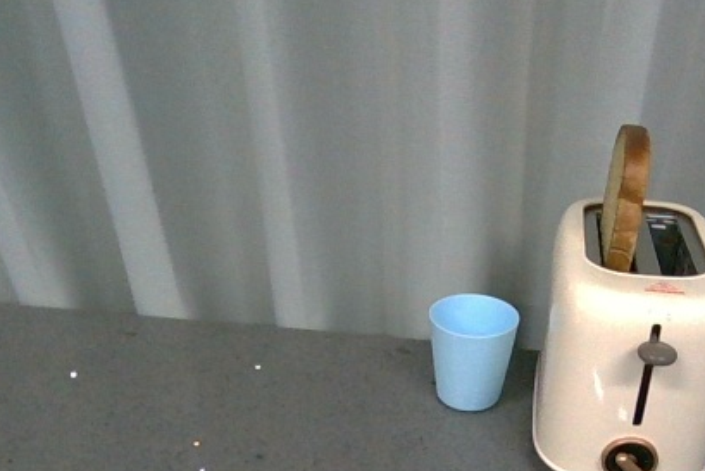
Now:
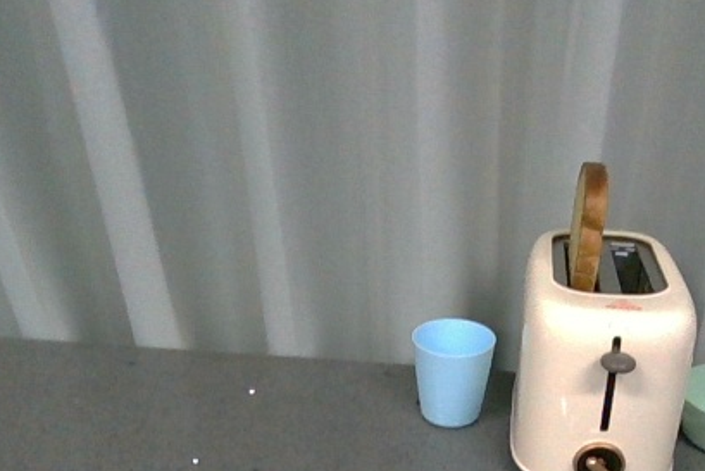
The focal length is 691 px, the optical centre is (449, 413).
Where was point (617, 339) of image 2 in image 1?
[657, 326]
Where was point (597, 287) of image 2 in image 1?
[633, 265]
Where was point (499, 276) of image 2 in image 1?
[523, 249]
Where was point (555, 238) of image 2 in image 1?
[587, 208]
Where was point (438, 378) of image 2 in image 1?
[456, 359]
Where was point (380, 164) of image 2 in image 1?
[397, 124]
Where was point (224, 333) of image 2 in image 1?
[230, 303]
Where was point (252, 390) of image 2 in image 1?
[258, 366]
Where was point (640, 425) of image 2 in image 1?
[676, 419]
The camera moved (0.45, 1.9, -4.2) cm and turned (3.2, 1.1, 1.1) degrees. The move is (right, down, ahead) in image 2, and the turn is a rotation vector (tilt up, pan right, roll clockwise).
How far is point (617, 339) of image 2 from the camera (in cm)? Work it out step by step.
Match in image 1: (657, 326)
Lens distortion: small
Without the rotation = (657, 326) rotated by (-3.2, -1.1, -1.1) degrees = (640, 362)
Parallax in x = 640 − 617 = 23 px
Pixels from centre = 640 − 449 = 191 px
Depth = (focal length × move right − pixels from centre × move ahead) ÷ parallax = (691 × 0.45 − 191 × (-4.2)) ÷ 23 = (310.95 − (-802.2)) ÷ 23 = 1113.15 ÷ 23 = 48.4 cm
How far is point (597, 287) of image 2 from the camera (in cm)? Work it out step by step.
Match in image 1: (633, 265)
Lens distortion: small
Without the rotation = (633, 265) rotated by (-3.2, -1.1, -1.1) degrees = (615, 302)
Parallax in x = 615 − 597 = 18 px
Pixels from centre = 615 − 449 = 166 px
Depth = (focal length × move right − pixels from centre × move ahead) ÷ parallax = (691 × 0.45 − 166 × (-4.2)) ÷ 18 = (310.95 − (-697.2)) ÷ 18 = 1008.15 ÷ 18 = 56.0 cm
